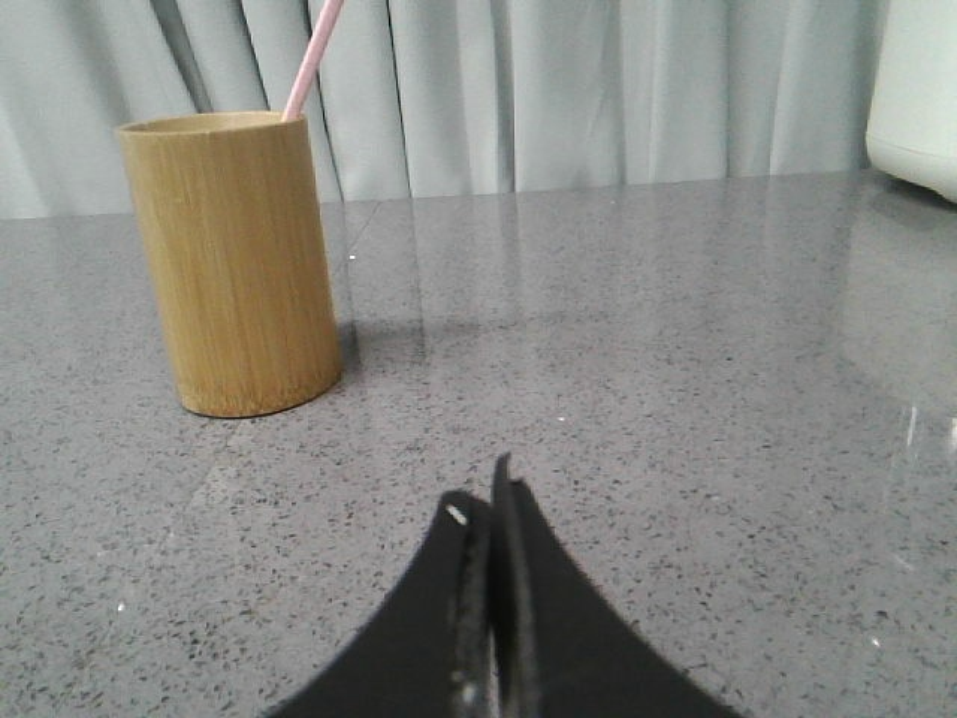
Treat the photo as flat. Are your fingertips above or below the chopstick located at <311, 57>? Below
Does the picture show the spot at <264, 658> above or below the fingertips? Below
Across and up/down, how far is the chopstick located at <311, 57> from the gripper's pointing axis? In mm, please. 77mm left, 73mm up
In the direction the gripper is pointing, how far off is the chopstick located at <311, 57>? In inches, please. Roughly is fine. Approx. 10in
